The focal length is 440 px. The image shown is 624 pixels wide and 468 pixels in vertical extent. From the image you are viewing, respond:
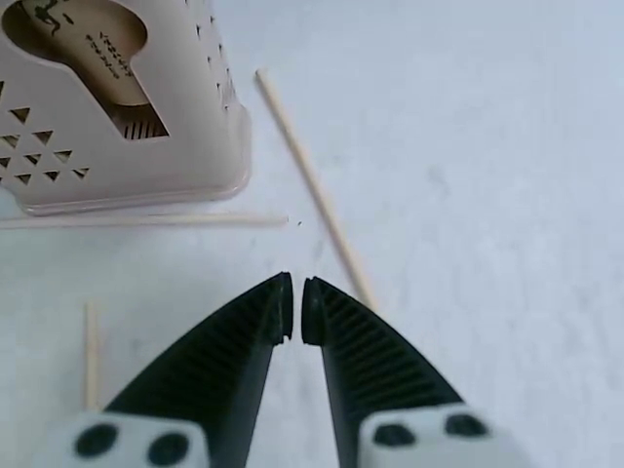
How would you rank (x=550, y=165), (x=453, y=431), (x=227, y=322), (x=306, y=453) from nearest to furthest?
(x=453, y=431) < (x=227, y=322) < (x=306, y=453) < (x=550, y=165)

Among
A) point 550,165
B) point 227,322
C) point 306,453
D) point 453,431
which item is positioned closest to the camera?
point 453,431

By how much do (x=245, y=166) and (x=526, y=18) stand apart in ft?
0.707

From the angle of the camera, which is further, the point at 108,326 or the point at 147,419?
the point at 108,326

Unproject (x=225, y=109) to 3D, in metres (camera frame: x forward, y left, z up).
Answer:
(0.219, 0.048, 0.062)

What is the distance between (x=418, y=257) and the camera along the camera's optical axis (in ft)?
0.758

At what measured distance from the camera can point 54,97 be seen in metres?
0.173

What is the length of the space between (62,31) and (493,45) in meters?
0.250

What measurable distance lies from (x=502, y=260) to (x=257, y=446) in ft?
0.490

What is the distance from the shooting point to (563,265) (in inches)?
8.80

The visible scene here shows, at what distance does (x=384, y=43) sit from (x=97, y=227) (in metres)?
0.216

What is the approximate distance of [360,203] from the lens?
0.248 metres

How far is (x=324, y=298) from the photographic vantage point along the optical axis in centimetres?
12.9

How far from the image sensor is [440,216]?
24.0 centimetres

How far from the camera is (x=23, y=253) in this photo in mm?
251

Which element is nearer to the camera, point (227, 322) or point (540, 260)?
point (227, 322)

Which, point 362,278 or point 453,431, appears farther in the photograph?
point 362,278

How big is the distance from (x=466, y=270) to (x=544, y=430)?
78 mm

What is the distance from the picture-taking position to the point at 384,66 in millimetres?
289

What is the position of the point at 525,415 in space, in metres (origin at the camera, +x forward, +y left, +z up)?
(0.196, -0.090, -0.080)

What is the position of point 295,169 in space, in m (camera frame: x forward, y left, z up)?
(0.261, 0.015, 0.039)

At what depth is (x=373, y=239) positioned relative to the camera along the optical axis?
9.35 inches

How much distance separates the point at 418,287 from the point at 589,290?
0.082m
